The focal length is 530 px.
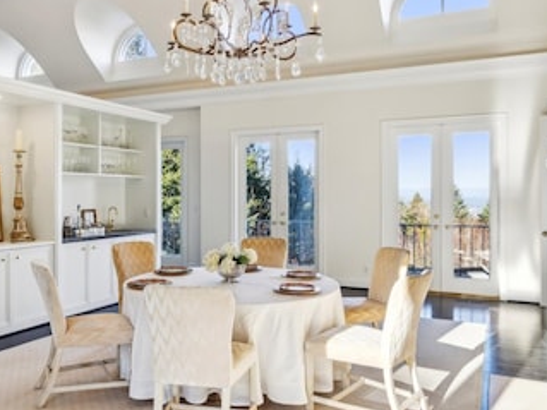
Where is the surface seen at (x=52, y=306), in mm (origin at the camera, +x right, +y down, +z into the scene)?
(-1386, 631, 3171)

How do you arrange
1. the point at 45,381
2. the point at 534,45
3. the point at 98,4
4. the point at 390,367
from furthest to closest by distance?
1. the point at 98,4
2. the point at 534,45
3. the point at 45,381
4. the point at 390,367

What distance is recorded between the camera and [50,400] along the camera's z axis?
331 cm

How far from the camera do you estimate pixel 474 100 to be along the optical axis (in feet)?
21.8

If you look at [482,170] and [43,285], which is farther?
[482,170]

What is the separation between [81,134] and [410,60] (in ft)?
13.7

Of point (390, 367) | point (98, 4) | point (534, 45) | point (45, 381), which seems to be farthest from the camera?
point (98, 4)

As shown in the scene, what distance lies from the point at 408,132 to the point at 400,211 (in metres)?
1.03

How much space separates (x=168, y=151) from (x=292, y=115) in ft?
7.38

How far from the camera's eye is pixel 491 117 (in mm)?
6604

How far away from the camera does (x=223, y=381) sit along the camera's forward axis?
104 inches

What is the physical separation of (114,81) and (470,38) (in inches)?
207

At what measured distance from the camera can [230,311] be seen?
2.55 m

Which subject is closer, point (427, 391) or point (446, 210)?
point (427, 391)

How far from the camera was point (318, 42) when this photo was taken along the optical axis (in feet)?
11.8

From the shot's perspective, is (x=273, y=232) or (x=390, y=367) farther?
(x=273, y=232)

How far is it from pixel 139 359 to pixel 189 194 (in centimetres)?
532

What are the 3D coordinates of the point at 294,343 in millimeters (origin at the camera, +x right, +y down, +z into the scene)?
(107, 818, 3181)

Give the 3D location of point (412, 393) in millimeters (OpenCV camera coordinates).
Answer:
(870, 1205, 3550)

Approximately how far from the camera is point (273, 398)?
10.4 ft

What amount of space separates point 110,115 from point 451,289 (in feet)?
15.8

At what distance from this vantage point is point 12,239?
512 cm

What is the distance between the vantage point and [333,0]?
6342mm
